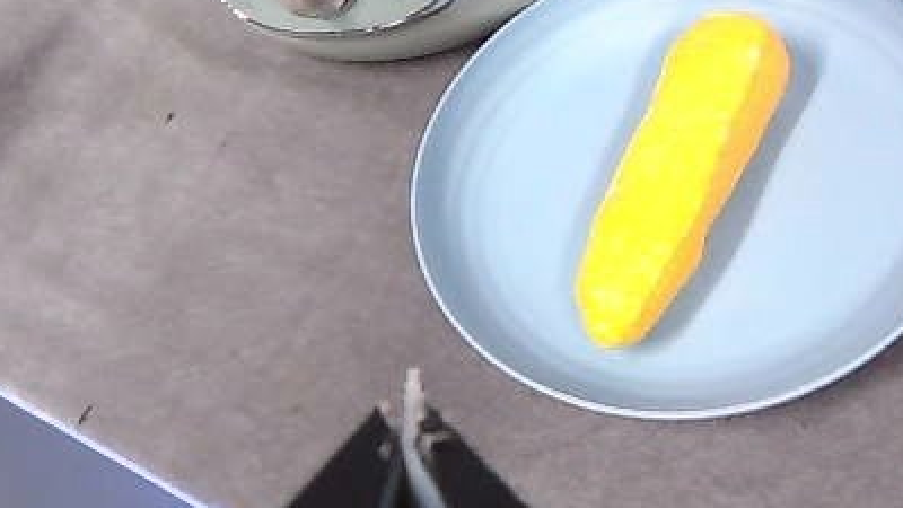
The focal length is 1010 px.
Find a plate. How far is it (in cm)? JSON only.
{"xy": [843, 231], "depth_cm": 35.1}
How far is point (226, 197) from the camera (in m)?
0.471
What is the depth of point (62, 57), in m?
0.573
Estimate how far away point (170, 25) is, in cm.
55.3
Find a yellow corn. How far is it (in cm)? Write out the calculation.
Location: (728, 68)
Edges: (593, 338), (754, 17)
Size in pixels = sqrt((754 - 593)**2 + (338 - 17)**2) = 359 px
Actual size ~ 12.9 cm
Distance = focal length * actual size / size in pixels = 1010 * 12.9 / 359 = 36.3 cm
